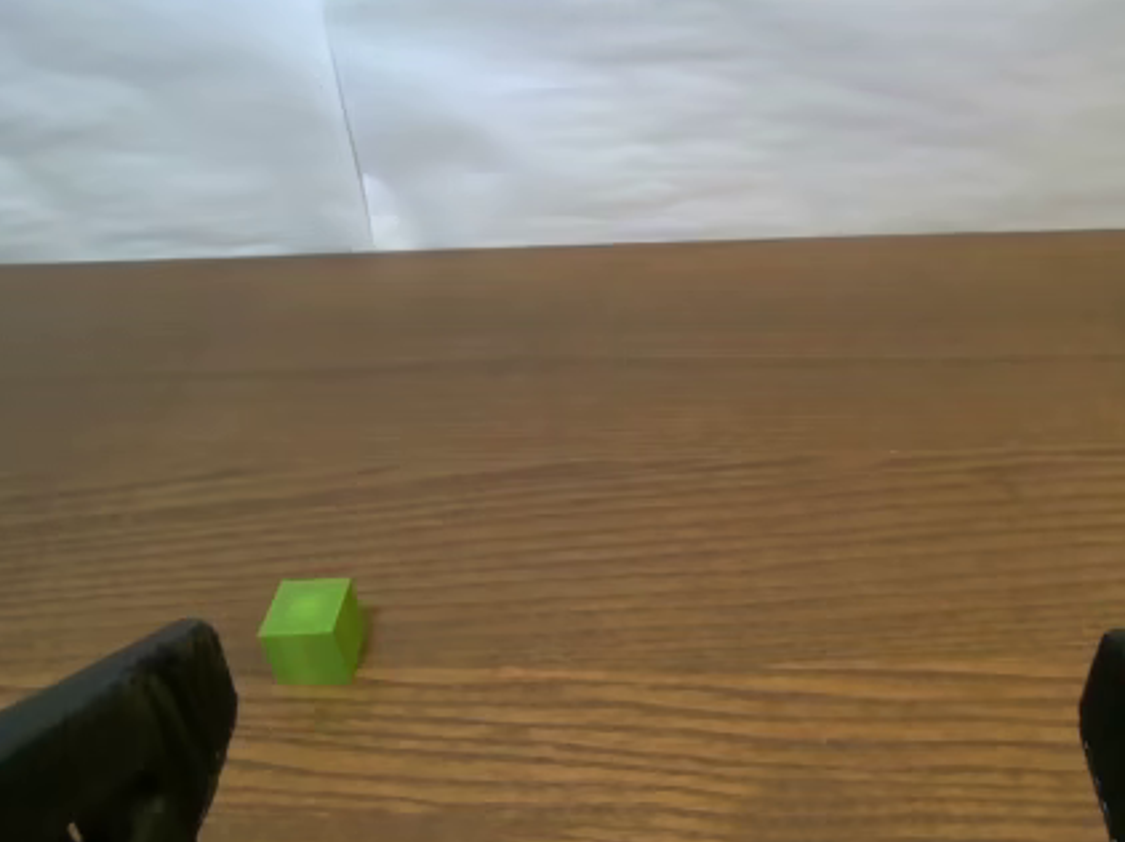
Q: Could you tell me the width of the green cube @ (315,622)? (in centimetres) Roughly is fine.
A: 4
